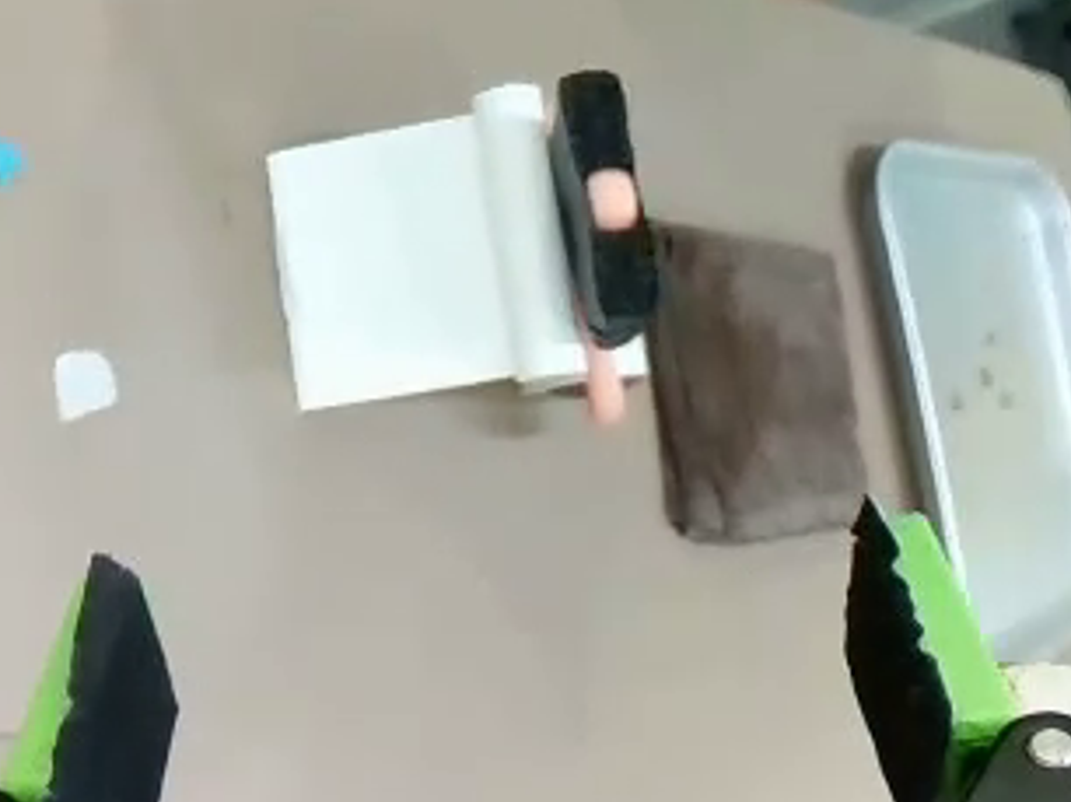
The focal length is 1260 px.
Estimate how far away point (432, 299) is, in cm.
46.9
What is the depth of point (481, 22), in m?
0.59
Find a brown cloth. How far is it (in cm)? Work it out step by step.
Pixel: (743, 344)
Endpoints: (735, 234), (770, 537)
Size in pixels = sqrt((770 - 735)^2 + (537 - 234)^2) = 305 px
True size ≈ 16.3 cm
Distance = focal length * true size / size in pixels = 1260 * 16.3 / 305 = 67.3 cm
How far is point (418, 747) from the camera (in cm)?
47.1
